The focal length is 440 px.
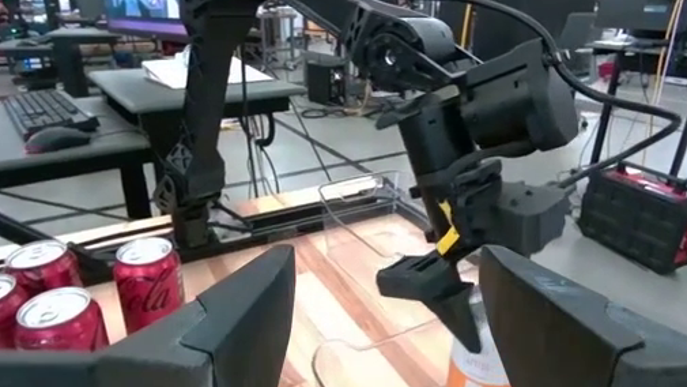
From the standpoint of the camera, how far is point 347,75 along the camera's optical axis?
16.347 feet

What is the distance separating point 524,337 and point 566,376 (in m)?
0.013

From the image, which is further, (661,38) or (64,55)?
(64,55)

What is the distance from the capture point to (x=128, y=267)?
0.449 meters

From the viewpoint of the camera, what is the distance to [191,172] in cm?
60.3

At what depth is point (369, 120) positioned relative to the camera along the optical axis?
4686 mm

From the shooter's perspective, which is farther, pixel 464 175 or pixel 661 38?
pixel 661 38

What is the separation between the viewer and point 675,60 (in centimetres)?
230.6

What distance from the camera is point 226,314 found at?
0.070 m

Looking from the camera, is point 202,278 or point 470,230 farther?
point 202,278

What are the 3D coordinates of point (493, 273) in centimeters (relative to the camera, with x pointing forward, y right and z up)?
(9.8, 3.3, -1.8)

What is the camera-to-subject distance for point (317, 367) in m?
0.485

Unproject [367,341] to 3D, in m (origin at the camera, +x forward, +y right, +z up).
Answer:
(0.525, 0.029, -0.175)

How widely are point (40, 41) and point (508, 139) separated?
3613 millimetres

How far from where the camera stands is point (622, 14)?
251.7cm

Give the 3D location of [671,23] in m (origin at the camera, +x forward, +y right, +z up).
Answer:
(2.254, 1.702, 0.880)

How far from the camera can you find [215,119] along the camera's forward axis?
22.82 inches

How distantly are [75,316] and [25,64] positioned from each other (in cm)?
363.8

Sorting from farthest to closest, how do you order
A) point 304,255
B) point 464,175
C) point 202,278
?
point 304,255
point 202,278
point 464,175

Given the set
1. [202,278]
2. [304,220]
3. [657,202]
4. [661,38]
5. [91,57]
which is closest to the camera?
[202,278]

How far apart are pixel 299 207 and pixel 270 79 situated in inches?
24.59

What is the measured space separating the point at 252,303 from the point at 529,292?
0.164ft

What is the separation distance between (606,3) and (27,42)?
12.364 feet
